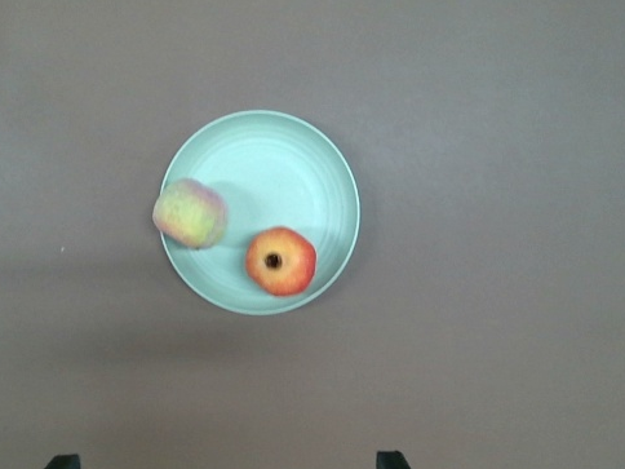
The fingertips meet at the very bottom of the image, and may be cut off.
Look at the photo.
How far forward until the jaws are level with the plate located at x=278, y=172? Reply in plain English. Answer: Around 41.5 centimetres forward.
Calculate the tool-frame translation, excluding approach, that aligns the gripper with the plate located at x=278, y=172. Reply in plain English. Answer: 3.2 centimetres to the right and 13.2 centimetres up in the gripper's own frame.
